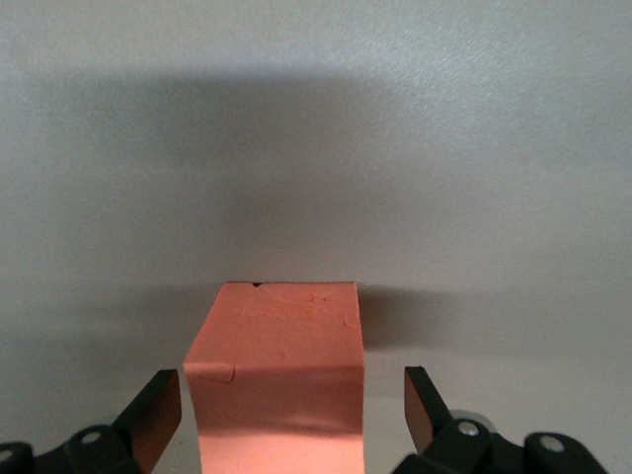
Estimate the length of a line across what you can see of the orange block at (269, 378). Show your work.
True span ≈ 5.8 cm
Edges: (188, 378), (362, 378)
Span in pixels = 362 - 188 = 174 px
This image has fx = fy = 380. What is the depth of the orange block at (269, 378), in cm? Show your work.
Depth = focal length · true span / span in pixels = 380 · 5.8 / 174 = 12.7 cm
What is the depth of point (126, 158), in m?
0.161
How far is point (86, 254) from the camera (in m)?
0.177
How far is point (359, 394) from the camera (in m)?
0.127
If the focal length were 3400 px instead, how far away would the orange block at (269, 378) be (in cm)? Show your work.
Depth = focal length · true span / span in pixels = 3400 · 5.8 / 174 = 113.3 cm
